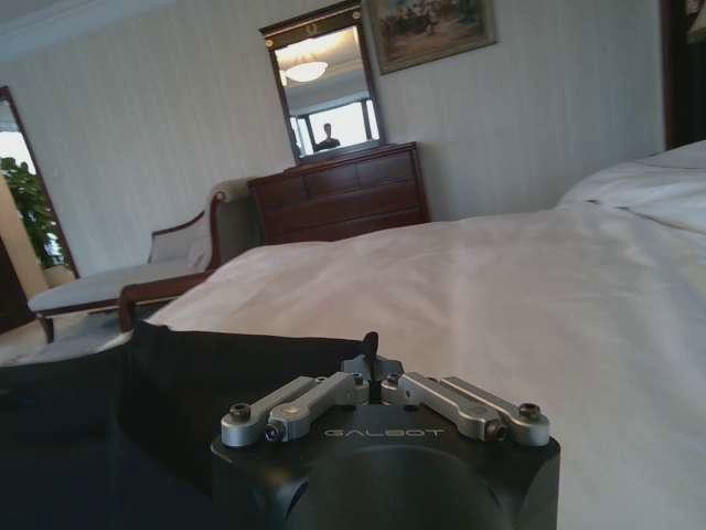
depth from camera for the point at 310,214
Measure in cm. 287.9
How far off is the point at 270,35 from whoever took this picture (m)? 3.010
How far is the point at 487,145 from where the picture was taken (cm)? 299.3
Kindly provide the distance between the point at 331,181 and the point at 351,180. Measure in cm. 13.2
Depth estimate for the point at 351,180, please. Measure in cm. 276.6
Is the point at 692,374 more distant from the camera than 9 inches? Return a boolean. true
